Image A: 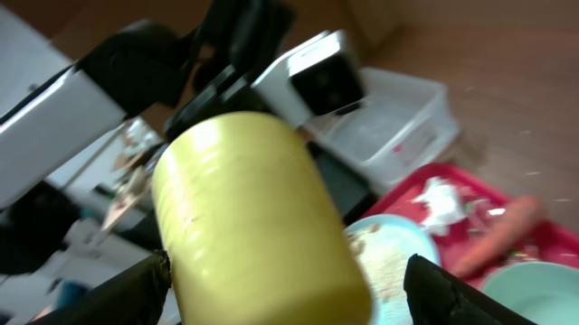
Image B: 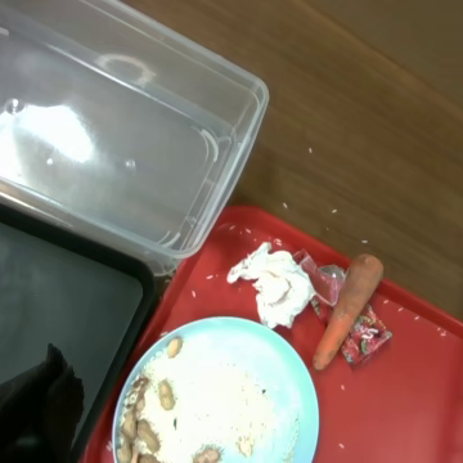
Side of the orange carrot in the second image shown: right.
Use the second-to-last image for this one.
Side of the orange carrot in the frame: right.
